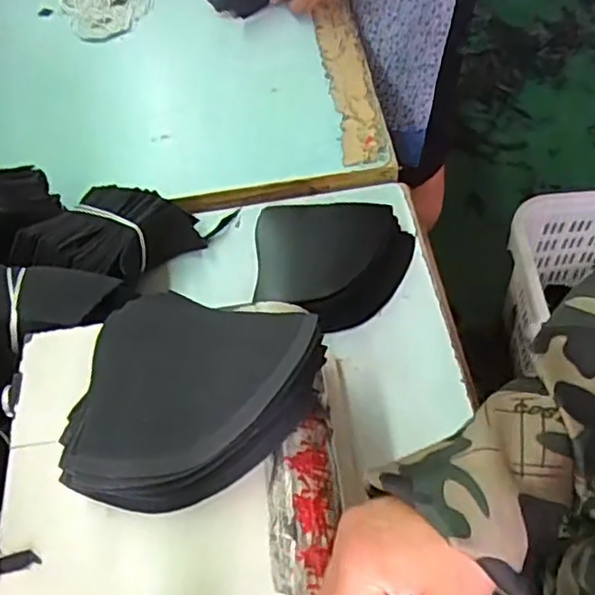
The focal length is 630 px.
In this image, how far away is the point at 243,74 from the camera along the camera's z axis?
0.796 meters

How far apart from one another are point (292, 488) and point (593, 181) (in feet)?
5.221

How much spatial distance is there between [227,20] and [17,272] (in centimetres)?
49.2

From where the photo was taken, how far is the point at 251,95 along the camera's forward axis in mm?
782

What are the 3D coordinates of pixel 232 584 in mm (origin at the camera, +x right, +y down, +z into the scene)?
(-38, 169, 375)

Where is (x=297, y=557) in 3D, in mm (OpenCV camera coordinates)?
(0, 154, 377)

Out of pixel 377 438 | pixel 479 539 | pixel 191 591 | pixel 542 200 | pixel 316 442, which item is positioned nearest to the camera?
pixel 479 539

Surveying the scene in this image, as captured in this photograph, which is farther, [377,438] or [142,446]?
[377,438]

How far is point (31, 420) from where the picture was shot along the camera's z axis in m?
0.438

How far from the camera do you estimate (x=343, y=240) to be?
1.956 ft

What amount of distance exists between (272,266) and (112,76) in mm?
410

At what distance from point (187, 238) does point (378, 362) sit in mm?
231

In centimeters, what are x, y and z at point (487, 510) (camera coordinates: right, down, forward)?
(8.6, 9.6, 28.5)

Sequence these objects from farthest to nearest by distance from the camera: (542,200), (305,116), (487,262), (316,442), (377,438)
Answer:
(487,262) → (542,200) → (305,116) → (377,438) → (316,442)

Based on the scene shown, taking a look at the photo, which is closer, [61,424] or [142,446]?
[142,446]

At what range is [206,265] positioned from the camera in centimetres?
66.9

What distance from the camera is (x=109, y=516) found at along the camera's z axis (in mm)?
400

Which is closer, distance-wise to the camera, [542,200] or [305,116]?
[305,116]

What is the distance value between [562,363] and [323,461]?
166 millimetres

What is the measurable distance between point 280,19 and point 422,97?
0.791 feet

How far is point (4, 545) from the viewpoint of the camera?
0.397 meters

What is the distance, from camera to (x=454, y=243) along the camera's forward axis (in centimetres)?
167.3

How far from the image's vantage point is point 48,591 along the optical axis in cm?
37.9
